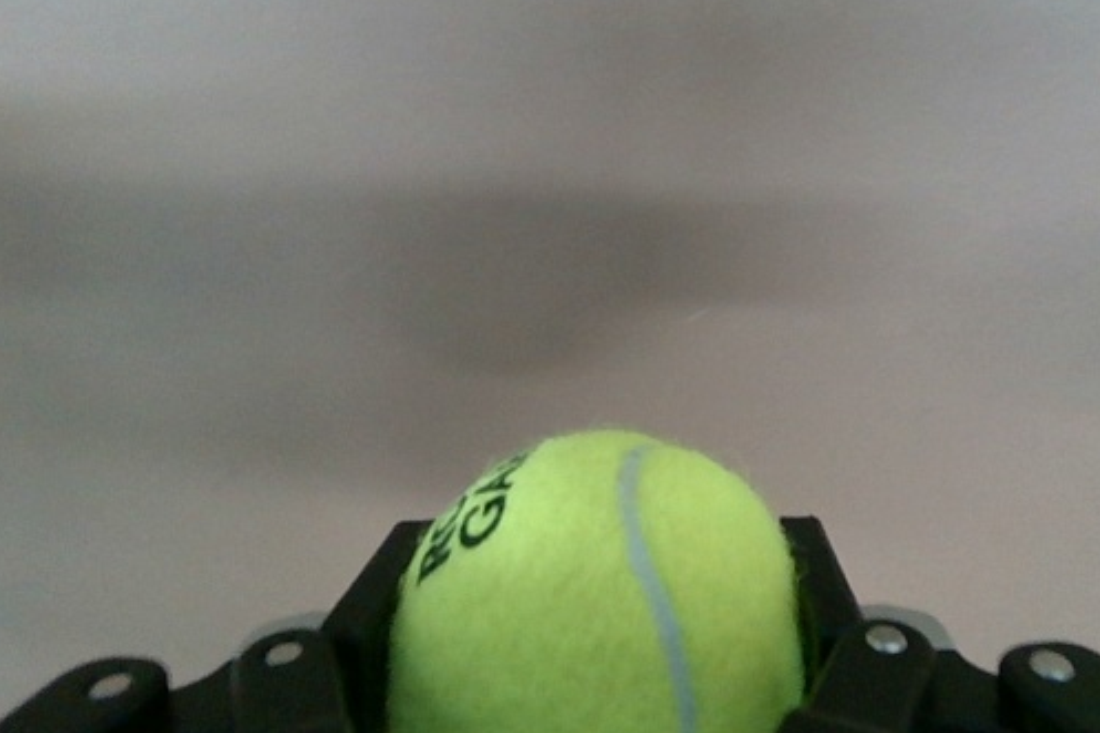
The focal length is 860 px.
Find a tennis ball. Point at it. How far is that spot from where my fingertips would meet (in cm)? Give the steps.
Where the fingertips would meet: pixel (608, 552), depth ≈ 16.4 cm
Tennis ball: pixel (598, 614), depth ≈ 11.7 cm
Forward = object depth - fingertip depth = 11.7 - 16.4 = -4.7 cm
Right of the fingertips ≈ 0.2 cm
Down from the fingertips ≈ -0.8 cm
Straight-line distance = √(forward² + right² + down²) = √((-4.7)² + 0.2² + (-0.8)²) = 4.8 cm
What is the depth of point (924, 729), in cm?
9.7
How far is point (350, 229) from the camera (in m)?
0.299
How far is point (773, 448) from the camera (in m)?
0.304
